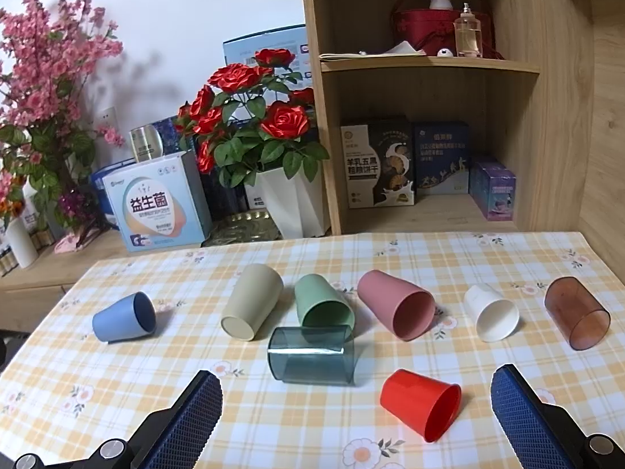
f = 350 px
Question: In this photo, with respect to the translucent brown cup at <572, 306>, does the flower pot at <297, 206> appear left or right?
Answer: Left.

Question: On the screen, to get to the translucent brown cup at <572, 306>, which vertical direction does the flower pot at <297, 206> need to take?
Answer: Down.

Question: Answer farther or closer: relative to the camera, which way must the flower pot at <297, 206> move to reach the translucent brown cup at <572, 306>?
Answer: Closer.

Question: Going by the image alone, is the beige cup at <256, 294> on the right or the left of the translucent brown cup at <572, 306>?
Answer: Left.

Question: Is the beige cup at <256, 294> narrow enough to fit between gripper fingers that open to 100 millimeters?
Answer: Yes.

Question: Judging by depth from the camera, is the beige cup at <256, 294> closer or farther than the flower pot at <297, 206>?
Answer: Closer.

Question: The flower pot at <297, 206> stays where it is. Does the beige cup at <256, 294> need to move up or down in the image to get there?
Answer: Up.

